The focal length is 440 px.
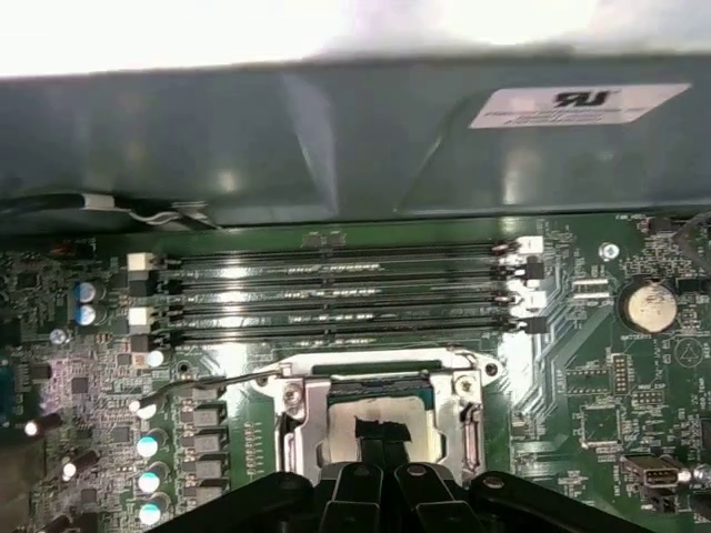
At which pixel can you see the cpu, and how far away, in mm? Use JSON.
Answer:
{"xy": [383, 410], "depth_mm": 175}

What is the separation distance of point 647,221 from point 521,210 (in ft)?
0.194

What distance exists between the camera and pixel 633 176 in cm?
12.6

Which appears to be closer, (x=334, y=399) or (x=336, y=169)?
(x=336, y=169)

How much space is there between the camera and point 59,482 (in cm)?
18.0

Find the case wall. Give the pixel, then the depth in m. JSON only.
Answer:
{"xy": [334, 133], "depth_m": 0.085}

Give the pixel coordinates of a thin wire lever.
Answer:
(212, 384)

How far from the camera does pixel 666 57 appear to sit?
5.9 cm

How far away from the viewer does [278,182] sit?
0.124 m

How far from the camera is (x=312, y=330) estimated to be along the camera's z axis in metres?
0.182

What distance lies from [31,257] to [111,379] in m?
0.062

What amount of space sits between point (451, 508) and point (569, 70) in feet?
0.289

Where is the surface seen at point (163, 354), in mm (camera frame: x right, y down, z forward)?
(-77, 33, 177)

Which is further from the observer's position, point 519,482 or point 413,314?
point 413,314

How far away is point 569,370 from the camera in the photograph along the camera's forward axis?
0.605ft

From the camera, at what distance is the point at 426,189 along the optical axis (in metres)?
0.135

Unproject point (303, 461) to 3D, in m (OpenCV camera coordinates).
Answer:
(-0.020, 0.074, 0.172)

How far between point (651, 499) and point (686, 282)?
3.64 inches

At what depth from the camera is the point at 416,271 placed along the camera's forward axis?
182 millimetres
